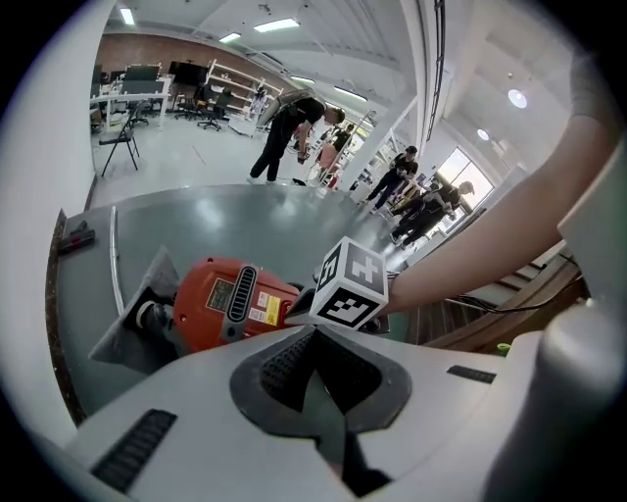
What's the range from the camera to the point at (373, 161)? The point at (373, 161) sits about 328.9 centimetres away.
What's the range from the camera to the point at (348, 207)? The point at (348, 207) sits about 237.8 centimetres away.
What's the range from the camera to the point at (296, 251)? The point at (296, 251) sits about 102.8 centimetres away.
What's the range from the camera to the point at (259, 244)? The point at (259, 244) sits about 89.6 centimetres away.
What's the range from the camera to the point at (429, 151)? The point at (429, 151) sits about 497.4 centimetres away.
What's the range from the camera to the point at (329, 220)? The point at (329, 220) sits about 166.1 centimetres away.
